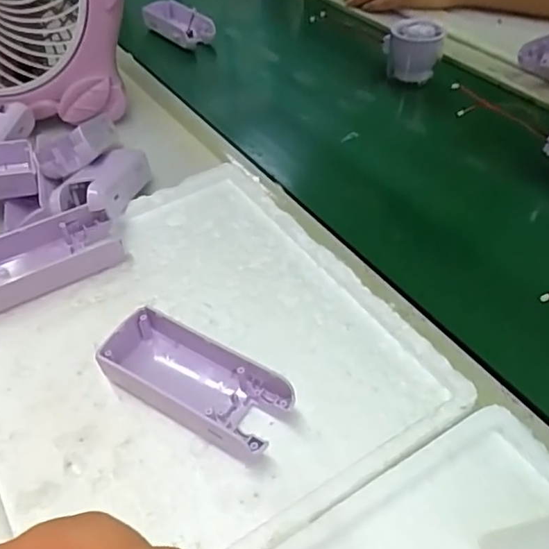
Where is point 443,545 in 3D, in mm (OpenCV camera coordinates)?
(79, 127, 258)

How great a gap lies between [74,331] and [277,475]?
6.39 inches

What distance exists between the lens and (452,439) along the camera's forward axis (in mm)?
288

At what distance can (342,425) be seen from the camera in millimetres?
306

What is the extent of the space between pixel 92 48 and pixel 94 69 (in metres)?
0.018

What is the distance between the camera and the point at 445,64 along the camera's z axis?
24.61 inches

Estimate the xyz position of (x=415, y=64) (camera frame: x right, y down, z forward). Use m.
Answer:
(0.152, -0.225, 0.609)

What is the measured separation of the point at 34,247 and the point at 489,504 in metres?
0.330

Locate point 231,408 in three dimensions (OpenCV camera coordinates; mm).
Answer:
(-24, 76, 309)

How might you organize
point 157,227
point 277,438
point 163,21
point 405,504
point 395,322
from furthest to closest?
1. point 163,21
2. point 157,227
3. point 395,322
4. point 277,438
5. point 405,504

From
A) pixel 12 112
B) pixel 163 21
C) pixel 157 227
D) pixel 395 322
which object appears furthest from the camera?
pixel 163 21

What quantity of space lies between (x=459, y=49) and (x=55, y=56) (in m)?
0.428

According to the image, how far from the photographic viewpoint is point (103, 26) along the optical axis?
492mm

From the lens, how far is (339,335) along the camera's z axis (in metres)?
0.347

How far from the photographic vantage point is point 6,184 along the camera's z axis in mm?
427

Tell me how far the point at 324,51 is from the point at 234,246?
1.209 feet

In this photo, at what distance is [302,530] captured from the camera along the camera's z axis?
0.839 ft

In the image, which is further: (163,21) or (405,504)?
(163,21)

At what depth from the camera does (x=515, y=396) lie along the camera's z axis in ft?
1.093

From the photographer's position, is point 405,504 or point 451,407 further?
point 451,407

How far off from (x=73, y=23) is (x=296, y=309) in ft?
1.129

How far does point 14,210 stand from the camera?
1.478ft
